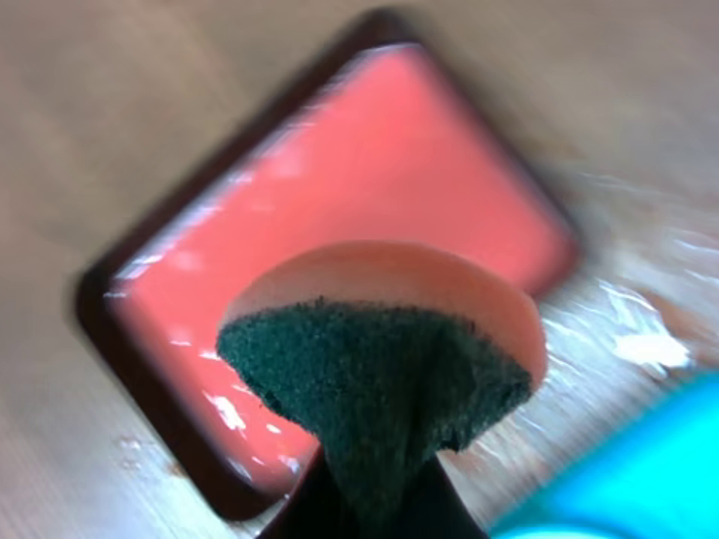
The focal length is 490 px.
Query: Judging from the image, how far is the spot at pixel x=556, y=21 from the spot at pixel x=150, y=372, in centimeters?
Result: 32.2 cm
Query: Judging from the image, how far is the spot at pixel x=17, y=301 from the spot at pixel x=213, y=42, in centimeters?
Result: 22.9 cm
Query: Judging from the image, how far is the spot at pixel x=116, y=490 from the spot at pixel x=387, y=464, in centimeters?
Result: 34.7 cm
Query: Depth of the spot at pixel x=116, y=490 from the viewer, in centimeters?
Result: 34.2 cm
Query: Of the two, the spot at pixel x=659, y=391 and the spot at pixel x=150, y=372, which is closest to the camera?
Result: The spot at pixel x=659, y=391
